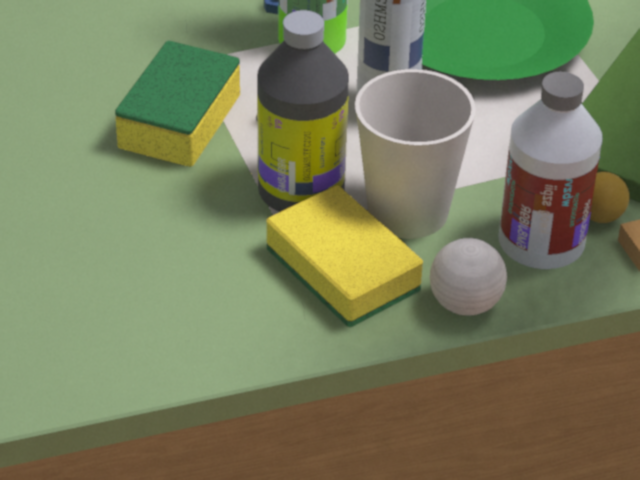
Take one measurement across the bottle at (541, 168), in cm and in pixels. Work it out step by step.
True size ≈ 6.6 cm
Opposite edges: (507, 163), (595, 176)
Size in the image = √((595 - 507)² + (176 - 163)²) = 89 px
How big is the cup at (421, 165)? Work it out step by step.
True size ≈ 12.9 cm
Opposite edges: (410, 70), (430, 234)
Size in the image = √((430 - 410)² + (234 - 70)²) = 165 px
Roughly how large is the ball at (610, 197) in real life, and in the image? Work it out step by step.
True size ≈ 3.7 cm
Opposite edges: (607, 222), (614, 175)
Size in the image = √((614 - 607)² + (222 - 175)²) = 48 px
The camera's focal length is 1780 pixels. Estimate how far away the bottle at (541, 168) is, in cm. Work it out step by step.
Distance from the camera = focal length · true size / size in the image = 1780 · 6.6 / 89 = 132.0 cm
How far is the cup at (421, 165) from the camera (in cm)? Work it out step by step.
Distance from the camera = focal length · true size / size in the image = 1780 · 12.9 / 165 = 139.2 cm
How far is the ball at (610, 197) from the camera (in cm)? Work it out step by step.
Distance from the camera = focal length · true size / size in the image = 1780 · 3.7 / 48 = 137.2 cm
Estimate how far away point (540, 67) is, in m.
1.52
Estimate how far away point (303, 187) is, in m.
1.38
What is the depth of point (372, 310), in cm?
131.7
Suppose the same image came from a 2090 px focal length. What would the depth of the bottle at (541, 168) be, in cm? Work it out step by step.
Distance from the camera = focal length · true size / size in the image = 2090 · 6.6 / 89 = 155.0 cm
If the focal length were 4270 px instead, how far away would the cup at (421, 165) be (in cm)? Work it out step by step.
Distance from the camera = focal length · true size / size in the image = 4270 · 12.9 / 165 = 333.8 cm
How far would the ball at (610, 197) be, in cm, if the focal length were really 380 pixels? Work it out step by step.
Distance from the camera = focal length · true size / size in the image = 380 · 3.7 / 48 = 29.3 cm
